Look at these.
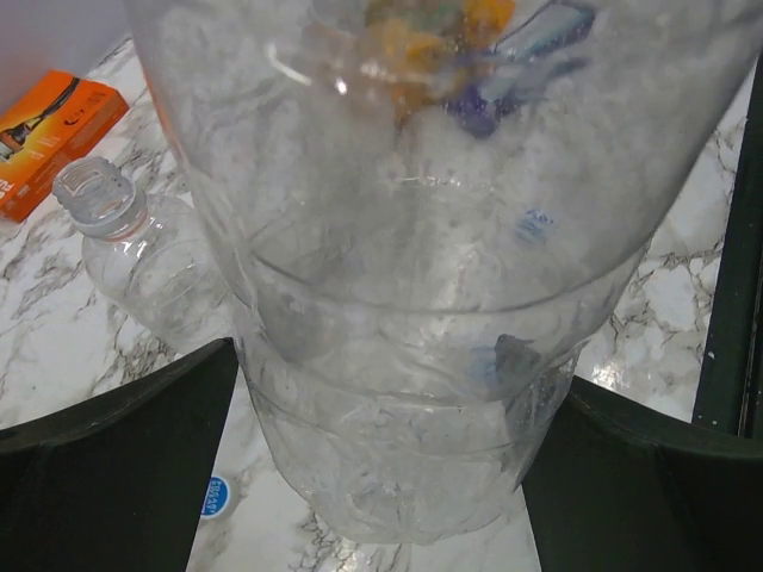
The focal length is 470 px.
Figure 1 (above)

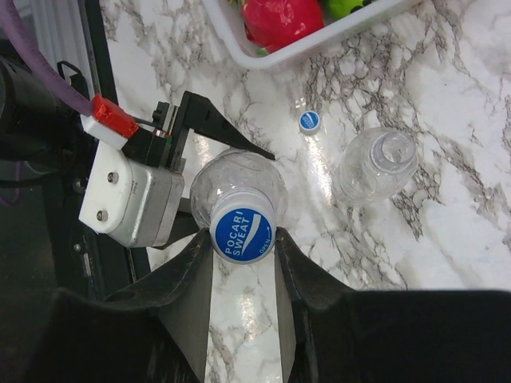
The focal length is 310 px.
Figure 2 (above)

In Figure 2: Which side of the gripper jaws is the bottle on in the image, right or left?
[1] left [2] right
2
